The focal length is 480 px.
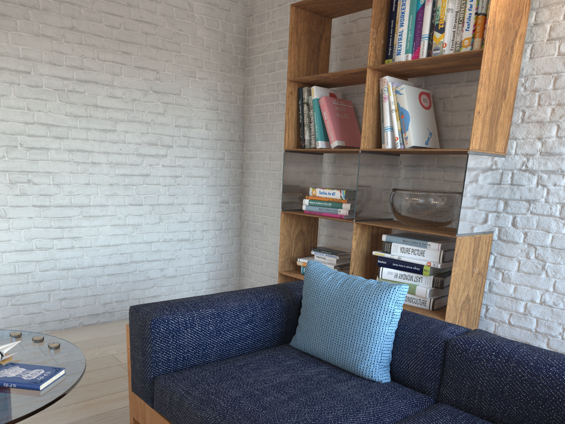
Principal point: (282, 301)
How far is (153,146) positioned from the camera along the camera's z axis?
3627 millimetres

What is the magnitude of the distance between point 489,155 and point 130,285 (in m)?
2.68

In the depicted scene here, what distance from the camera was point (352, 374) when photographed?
194cm

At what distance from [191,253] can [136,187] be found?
0.71 metres

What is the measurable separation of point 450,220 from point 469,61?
2.51ft

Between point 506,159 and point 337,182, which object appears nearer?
point 506,159

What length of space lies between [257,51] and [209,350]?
2872 mm

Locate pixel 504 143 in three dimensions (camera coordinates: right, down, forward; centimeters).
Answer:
(111, -79, 241)

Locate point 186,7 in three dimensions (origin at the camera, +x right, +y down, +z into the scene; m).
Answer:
(-0.71, -2.17, 3.55)

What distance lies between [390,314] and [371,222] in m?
1.08

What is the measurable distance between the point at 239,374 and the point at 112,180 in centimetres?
225

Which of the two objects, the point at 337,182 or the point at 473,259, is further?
the point at 337,182

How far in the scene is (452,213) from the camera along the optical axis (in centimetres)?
253

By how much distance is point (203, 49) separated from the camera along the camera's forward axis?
3709mm

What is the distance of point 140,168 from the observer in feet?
11.8

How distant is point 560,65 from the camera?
226cm

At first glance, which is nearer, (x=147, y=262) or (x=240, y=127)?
(x=147, y=262)

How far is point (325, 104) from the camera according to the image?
9.76 feet

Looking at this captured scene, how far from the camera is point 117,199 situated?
3545 mm

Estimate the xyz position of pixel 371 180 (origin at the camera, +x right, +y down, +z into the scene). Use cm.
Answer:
(52, -71, 282)

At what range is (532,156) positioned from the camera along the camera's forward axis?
241 centimetres

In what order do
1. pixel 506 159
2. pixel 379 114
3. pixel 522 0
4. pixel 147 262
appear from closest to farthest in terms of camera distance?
pixel 522 0, pixel 506 159, pixel 379 114, pixel 147 262

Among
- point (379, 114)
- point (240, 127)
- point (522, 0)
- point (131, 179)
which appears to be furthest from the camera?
point (240, 127)
